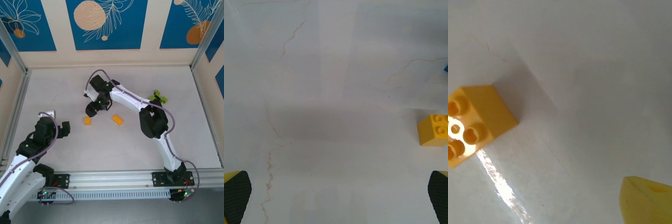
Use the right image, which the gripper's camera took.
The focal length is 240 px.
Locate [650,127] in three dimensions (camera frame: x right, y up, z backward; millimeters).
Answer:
(49, -8, -139)

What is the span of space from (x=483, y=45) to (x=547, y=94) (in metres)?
0.052

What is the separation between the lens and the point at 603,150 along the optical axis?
14.4 centimetres

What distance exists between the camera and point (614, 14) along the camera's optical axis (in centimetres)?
13.2

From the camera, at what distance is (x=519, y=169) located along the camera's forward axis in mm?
153

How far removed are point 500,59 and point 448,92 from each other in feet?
0.145

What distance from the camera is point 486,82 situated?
0.486ft

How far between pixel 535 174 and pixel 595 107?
5.6cm

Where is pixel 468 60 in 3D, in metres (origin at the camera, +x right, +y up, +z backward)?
(-0.060, 0.034, -0.148)

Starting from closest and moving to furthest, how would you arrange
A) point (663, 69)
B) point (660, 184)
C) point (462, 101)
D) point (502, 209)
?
point (660, 184) → point (462, 101) → point (663, 69) → point (502, 209)

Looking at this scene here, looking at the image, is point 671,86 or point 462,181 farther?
point 462,181

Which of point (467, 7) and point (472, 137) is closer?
point (472, 137)

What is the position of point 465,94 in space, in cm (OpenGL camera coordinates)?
(-4.6, 0.8, -11.2)

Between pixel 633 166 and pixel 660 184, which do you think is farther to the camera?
pixel 633 166

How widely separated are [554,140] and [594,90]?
1.51 inches

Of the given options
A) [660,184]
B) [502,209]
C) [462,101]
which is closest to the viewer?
[660,184]

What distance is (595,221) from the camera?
5.93 inches

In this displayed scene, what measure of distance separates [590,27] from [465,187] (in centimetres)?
13.3

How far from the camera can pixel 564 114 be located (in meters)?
0.144

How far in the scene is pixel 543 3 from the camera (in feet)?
0.448

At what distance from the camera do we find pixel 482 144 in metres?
0.112

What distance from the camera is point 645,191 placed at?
0.270 ft

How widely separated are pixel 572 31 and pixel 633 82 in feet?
0.144
